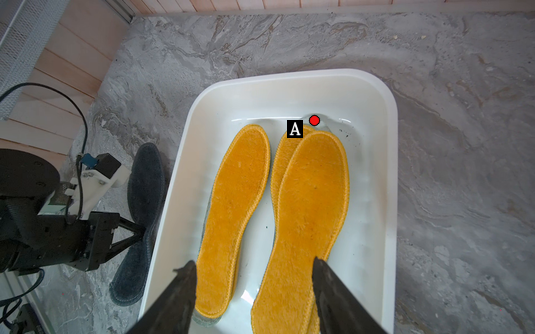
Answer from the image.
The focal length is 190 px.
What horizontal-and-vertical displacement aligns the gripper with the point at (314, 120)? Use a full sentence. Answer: Lining the jaws up with the point at (314, 120) requires a translation of 7.6 cm to the right and 2.5 cm up.
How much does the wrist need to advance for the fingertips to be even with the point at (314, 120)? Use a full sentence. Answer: Ignoring sideways offset, the point at (314, 120) is ahead of the fingertips along the tool axis by 18.9 cm.
